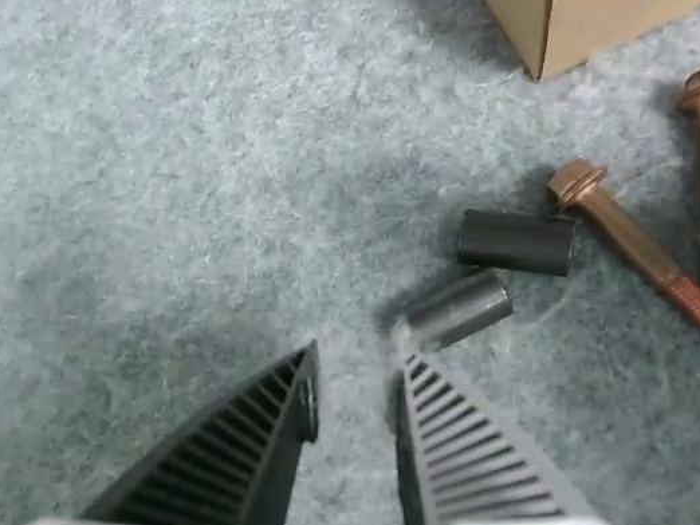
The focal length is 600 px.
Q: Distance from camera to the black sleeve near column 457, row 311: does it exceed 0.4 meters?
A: no
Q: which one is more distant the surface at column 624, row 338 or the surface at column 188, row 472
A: It would be the surface at column 624, row 338.
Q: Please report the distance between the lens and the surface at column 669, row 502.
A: Estimated at 0.167 meters.
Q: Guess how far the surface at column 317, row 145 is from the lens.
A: I'd estimate 0.226 meters.
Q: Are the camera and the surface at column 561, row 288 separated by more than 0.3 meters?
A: no
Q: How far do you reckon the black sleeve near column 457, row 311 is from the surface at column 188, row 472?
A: Somewhere around 0.107 meters.
